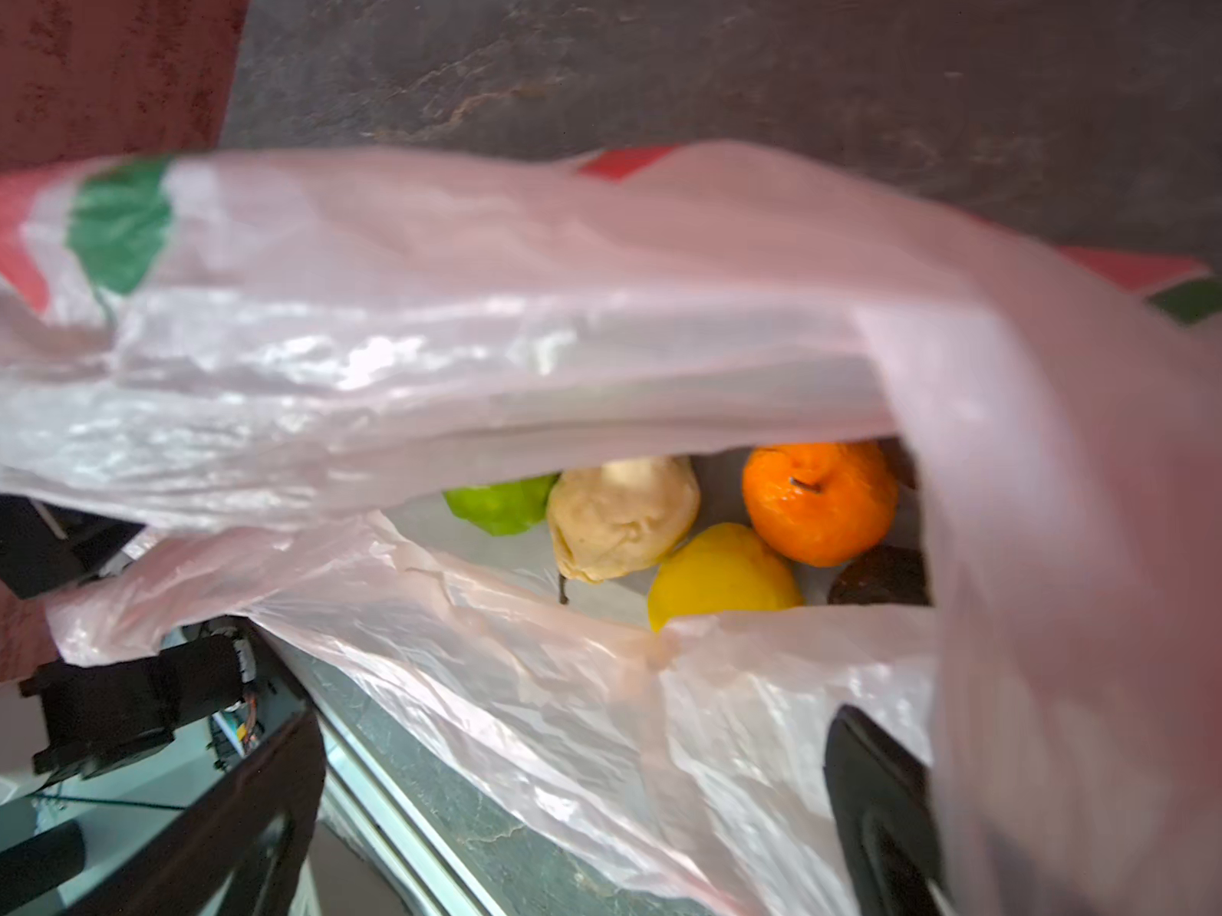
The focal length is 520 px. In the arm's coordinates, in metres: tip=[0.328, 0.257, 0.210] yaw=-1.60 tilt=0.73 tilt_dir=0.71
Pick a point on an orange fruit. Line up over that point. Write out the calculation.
Orange fruit: at (818, 490)
Where the gripper would land: (741, 585)
Gap right in the image: about 0.032 m
Gap up in the image: about 0.039 m
Image right, in the arm's axes = (cos(yaw), sin(yaw)) = (cos(-1.60), sin(-1.60)) = (-0.029, -1.000)
Image up, in the arm's axes = (-sin(yaw), cos(yaw)) = (1.000, -0.029)
Move = gap right * image right + gap up * image up = 0.032 * (-0.029, -1.000) + 0.039 * (1.000, -0.029) = (0.038, -0.033) m
Target = tip + move = (0.328, 0.257) + (0.038, -0.033) = (0.366, 0.224) m
Distance to move = sqrt(0.038^2 + (-0.033)^2) = 0.050 m
Lined up already (within 0.02 m)? 0.050 >= 0.02, so no
